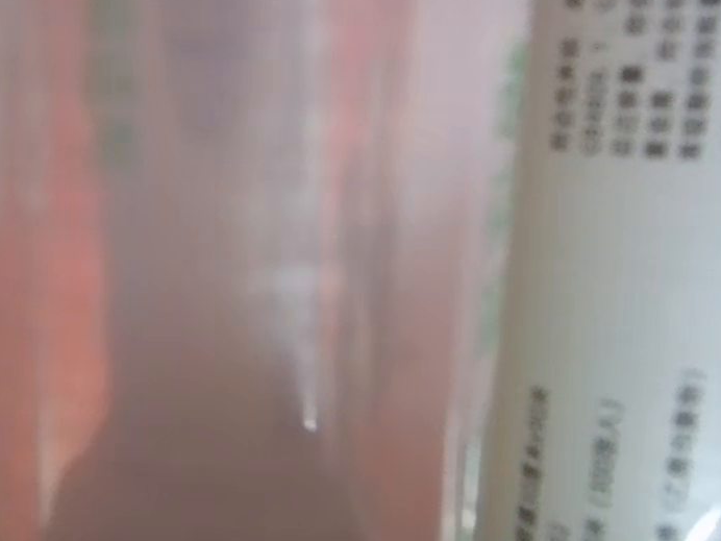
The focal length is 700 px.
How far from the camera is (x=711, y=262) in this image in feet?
0.258

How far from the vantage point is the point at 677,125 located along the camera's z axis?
0.075m

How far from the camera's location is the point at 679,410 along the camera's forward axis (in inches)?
3.27

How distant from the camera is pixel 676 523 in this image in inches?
3.42

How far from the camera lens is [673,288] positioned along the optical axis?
8.0 cm

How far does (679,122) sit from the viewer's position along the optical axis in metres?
0.075

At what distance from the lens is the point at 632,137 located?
76mm
